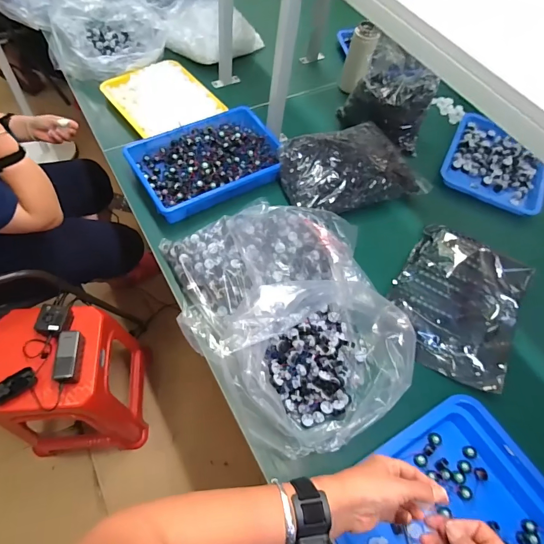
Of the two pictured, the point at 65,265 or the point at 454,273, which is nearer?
the point at 454,273

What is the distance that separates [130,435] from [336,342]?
0.92m

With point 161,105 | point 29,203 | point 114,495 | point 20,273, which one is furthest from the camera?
point 114,495

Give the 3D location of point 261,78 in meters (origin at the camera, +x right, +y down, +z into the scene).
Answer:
(-0.041, -0.610, 1.206)

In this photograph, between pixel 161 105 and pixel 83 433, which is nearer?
pixel 161 105

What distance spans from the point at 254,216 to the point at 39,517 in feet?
4.14

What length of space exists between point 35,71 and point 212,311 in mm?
2353

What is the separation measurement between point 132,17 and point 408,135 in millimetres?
896

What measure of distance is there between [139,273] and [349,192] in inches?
37.76

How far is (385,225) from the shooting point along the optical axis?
3.483ft

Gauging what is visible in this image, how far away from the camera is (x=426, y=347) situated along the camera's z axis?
0.78 meters

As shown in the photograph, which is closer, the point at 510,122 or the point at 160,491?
the point at 510,122

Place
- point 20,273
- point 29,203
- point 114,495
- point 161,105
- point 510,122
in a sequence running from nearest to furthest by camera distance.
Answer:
point 510,122, point 29,203, point 20,273, point 161,105, point 114,495

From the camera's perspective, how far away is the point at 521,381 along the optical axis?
811 mm

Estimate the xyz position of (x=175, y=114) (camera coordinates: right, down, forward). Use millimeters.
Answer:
(-283, -447, 1058)

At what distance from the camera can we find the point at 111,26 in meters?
1.23

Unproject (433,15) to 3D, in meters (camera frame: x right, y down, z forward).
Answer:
(0.282, -0.450, 0.706)

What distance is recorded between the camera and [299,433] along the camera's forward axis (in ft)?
2.10

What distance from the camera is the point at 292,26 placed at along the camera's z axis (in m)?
0.82

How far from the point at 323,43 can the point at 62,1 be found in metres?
0.85

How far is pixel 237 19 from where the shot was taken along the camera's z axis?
117.7 cm

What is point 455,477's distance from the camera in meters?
0.64

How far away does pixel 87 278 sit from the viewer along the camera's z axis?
119.0cm
